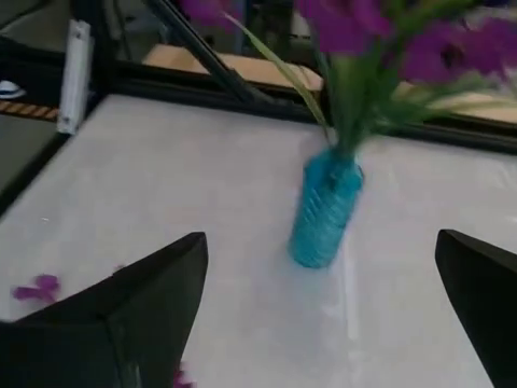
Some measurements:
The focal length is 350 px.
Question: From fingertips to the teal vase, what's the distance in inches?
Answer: 8.0

